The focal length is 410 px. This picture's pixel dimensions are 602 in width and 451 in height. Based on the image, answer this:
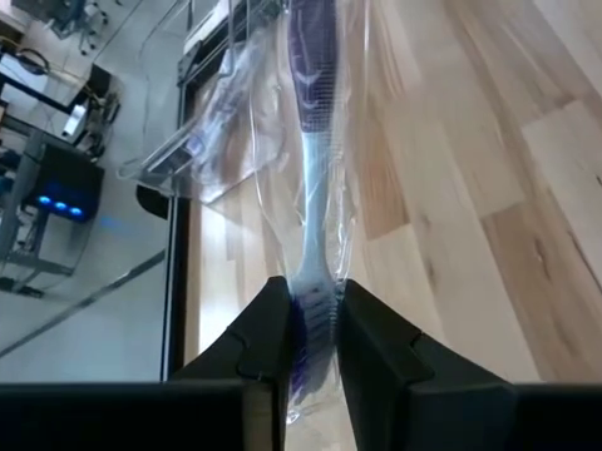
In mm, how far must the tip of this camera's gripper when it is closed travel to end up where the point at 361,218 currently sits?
233

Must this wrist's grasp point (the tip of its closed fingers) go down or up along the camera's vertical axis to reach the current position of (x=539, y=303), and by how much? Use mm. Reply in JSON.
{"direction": "down", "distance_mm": 24}

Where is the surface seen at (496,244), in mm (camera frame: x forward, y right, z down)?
(259, 122, 12)

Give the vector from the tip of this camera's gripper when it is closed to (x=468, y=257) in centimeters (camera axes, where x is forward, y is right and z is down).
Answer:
(15.8, 10.3, 0.1)

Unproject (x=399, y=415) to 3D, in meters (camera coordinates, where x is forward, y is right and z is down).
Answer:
(0.064, 0.016, 0.030)

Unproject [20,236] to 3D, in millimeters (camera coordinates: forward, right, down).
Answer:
(3130, -2239, 84)

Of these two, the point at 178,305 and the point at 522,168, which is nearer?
the point at 522,168

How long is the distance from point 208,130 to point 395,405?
1.597 feet

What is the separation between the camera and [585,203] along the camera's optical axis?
0.235 metres

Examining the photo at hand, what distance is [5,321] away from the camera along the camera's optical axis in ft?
12.679

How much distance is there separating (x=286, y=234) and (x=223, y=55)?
0.350 m

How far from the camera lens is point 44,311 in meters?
3.361

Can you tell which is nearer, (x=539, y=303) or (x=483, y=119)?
(x=539, y=303)

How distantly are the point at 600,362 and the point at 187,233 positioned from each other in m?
0.427

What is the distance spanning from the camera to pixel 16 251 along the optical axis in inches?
118.96

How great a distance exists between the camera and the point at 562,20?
0.281 m

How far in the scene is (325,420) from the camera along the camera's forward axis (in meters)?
0.294

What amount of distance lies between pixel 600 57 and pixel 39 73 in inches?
206.15

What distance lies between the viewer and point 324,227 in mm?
100

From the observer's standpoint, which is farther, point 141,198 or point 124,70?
point 124,70

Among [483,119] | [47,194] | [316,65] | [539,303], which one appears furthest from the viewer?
[47,194]

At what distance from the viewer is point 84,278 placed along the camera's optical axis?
9.903 ft

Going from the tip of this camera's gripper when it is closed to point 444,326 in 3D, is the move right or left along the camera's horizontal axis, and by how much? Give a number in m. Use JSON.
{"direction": "right", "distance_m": 0.086}

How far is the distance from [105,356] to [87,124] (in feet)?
8.279

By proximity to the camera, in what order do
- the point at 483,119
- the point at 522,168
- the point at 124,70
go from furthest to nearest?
the point at 124,70
the point at 483,119
the point at 522,168

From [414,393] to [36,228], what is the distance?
3813 millimetres

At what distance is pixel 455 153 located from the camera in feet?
0.986
